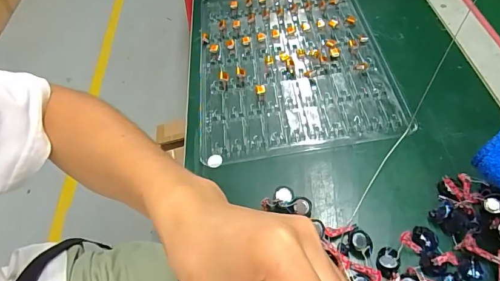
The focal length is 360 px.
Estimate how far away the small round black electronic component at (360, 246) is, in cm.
26.5
